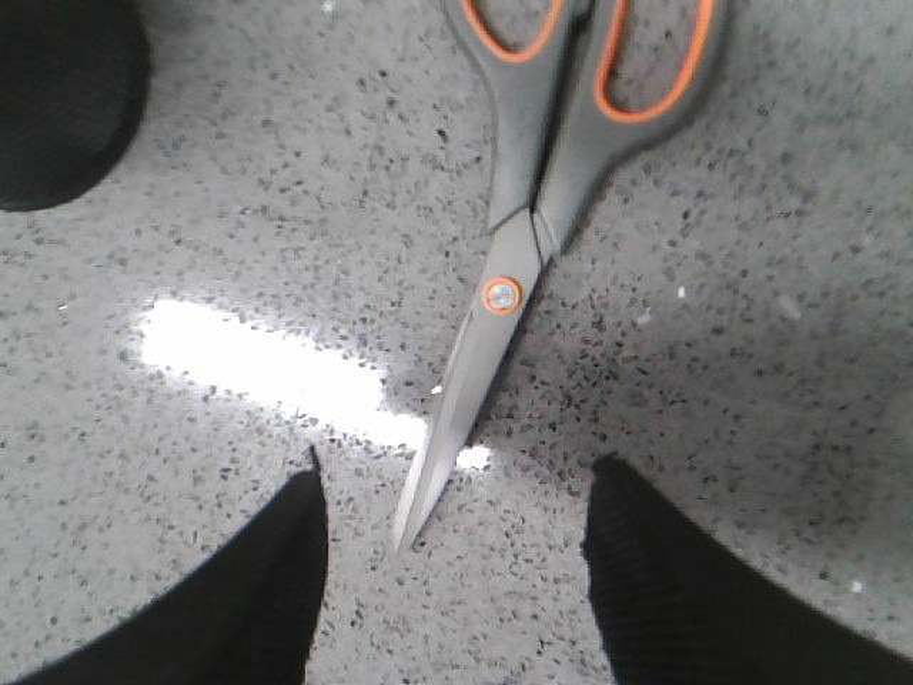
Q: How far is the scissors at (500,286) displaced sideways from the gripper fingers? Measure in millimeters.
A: right 11
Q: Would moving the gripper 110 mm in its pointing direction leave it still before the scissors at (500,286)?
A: No
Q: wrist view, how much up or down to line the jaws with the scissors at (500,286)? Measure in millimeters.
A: up 13
